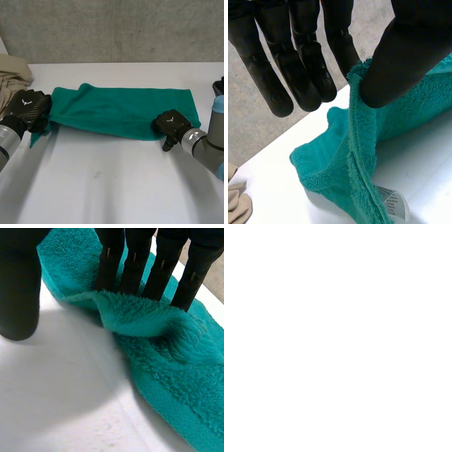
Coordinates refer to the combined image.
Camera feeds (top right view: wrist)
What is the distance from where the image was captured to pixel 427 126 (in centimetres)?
28.4

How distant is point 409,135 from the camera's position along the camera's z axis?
286 millimetres

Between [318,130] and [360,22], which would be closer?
[318,130]

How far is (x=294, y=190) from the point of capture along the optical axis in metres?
0.330

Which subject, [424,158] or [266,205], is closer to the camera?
[424,158]

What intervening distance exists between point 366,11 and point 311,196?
2.431ft

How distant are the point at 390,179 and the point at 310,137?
30.8 centimetres

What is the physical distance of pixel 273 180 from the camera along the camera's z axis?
399 millimetres

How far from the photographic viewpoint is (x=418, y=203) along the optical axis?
0.619 feet

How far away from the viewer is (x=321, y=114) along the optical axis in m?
0.620

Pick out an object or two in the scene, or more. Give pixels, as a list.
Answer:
- white label (393, 202)

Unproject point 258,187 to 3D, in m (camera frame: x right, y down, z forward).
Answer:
(-0.186, 0.174, 0.408)

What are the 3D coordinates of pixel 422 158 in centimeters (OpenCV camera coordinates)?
(10.4, 5.9, 23.6)

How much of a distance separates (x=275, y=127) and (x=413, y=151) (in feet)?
1.785

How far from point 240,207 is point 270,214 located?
0.253ft

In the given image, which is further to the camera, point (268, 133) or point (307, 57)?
point (268, 133)

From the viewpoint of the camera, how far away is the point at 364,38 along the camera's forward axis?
774 mm

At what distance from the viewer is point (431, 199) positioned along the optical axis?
7.31 inches
